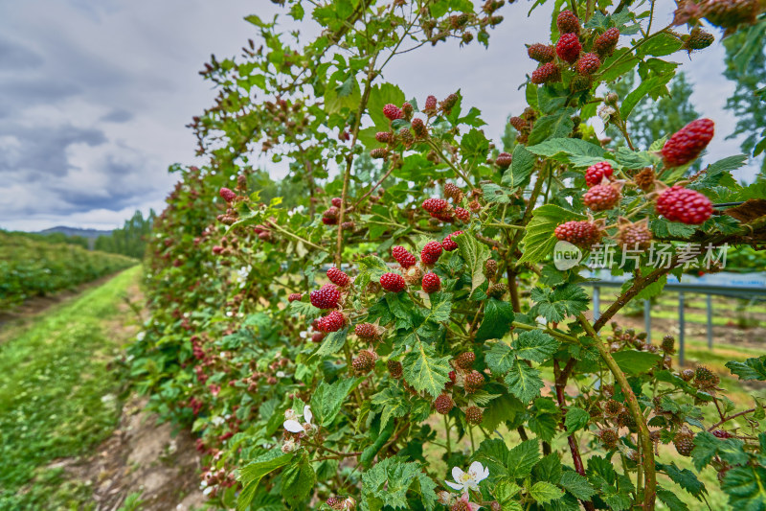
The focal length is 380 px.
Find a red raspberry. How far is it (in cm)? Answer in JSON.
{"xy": [684, 205], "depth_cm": 20.9}
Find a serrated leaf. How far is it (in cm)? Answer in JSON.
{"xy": [544, 232], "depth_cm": 27.7}
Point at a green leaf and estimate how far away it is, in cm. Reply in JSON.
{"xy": [569, 150], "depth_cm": 26.7}
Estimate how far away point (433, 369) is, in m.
0.28
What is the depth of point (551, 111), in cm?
29.9
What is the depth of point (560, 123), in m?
0.30
